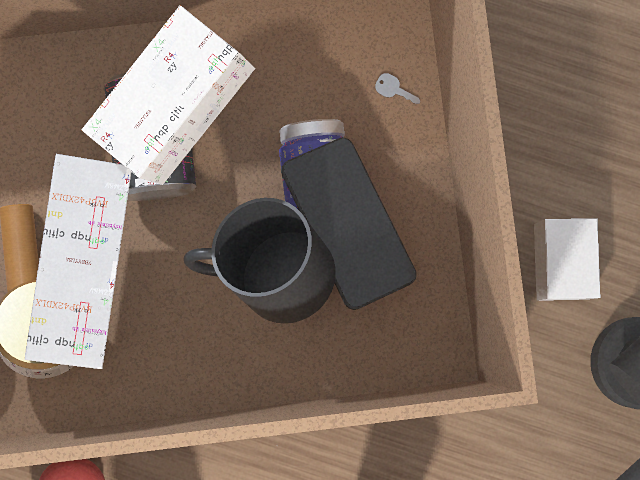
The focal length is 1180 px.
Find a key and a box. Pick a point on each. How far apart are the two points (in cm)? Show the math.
Key: at (393, 88), depth: about 113.4 cm
Box: at (567, 259), depth: about 108.0 cm
Gap across the image: about 22.7 cm
Depth gap = 113.4 - 108.0 = 5.4 cm
Straight-line distance = sqrt(gap across the image^2 + depth gap^2) = sqrt(22.7^2 + 5.4^2) = 23.3 cm
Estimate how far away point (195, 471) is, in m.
1.106
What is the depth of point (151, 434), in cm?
91.5
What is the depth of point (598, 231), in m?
1.134
